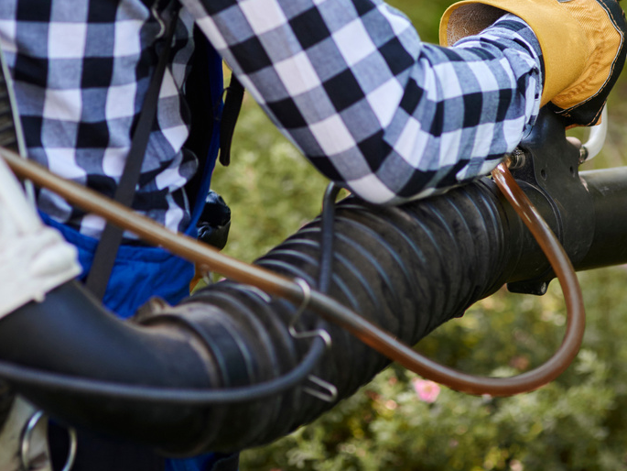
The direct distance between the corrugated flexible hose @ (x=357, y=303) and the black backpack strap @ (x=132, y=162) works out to 0.19 m.
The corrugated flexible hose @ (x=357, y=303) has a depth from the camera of 1.22 m.
